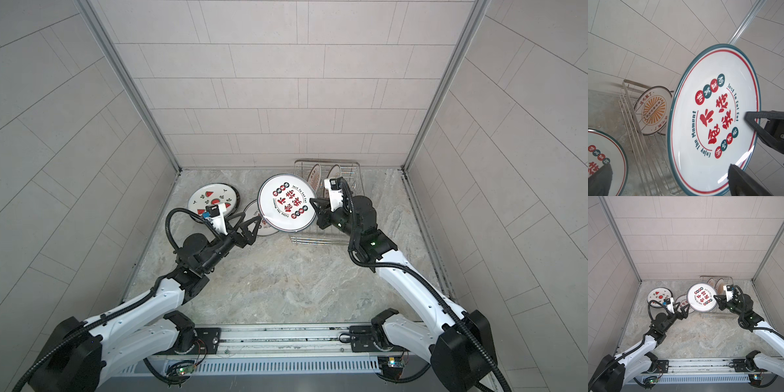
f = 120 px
[request] teleop check: sideways distance from claw to the held plate near column 714, row 120?
[reply] right: 2.8 inches
[request] Tell me the along-axis distance from the gripper's tips to the held plate near column 714, row 120.
[reply] around 3.7 inches
